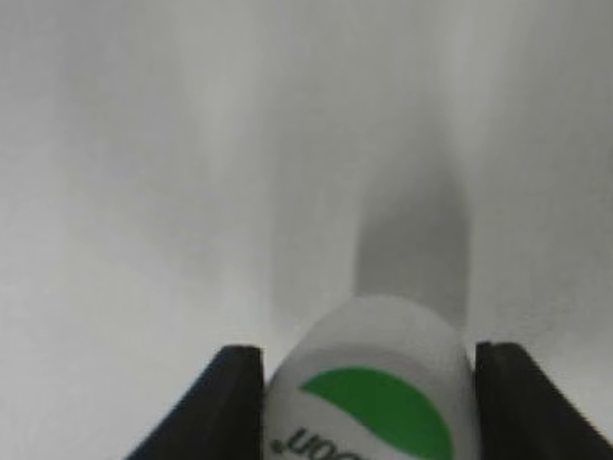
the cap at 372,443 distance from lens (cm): 10.7
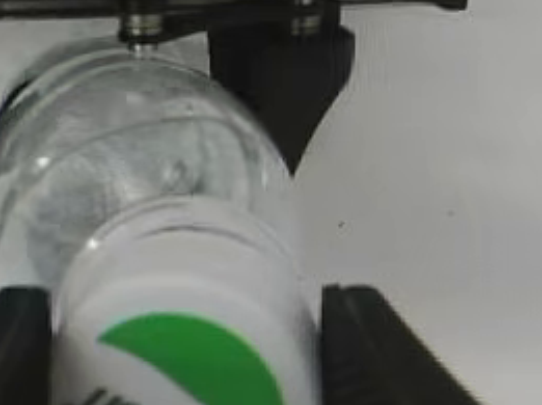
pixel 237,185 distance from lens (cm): 15.8
